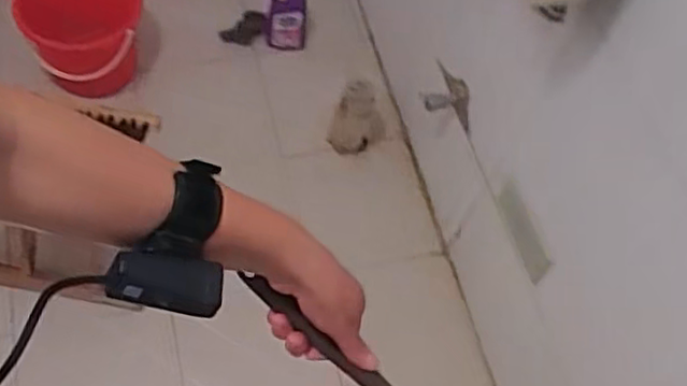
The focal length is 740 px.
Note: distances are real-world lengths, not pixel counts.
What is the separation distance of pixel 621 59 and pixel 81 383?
1.068 meters

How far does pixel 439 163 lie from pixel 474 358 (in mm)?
393

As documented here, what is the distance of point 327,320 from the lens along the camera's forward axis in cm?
54.8

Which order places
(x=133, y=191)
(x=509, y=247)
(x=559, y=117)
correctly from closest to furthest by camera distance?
(x=133, y=191) < (x=559, y=117) < (x=509, y=247)

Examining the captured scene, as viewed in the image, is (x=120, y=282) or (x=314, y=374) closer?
(x=120, y=282)

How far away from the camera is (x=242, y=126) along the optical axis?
1.650 meters

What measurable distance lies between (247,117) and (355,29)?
338 mm

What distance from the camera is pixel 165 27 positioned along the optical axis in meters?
1.676

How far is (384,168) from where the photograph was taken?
1562 millimetres

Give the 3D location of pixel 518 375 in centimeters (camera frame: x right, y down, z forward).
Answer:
(32.3, 33.8, 135.6)

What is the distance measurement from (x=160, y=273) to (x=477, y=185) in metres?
1.038

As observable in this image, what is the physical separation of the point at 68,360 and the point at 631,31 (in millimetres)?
1093

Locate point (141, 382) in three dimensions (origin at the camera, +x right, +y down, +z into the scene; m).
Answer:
(-0.374, 0.350, 1.343)

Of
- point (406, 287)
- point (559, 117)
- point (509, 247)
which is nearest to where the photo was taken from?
point (559, 117)

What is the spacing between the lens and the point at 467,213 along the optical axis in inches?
57.57

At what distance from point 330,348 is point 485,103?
2.999 ft

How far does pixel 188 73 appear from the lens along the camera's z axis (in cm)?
165.8

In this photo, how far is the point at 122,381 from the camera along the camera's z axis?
1340 millimetres

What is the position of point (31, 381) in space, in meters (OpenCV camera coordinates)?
(-0.570, 0.344, 1.321)

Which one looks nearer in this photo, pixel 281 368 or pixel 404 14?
pixel 281 368

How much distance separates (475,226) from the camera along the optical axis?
1.455 metres

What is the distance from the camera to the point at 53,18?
130.1cm
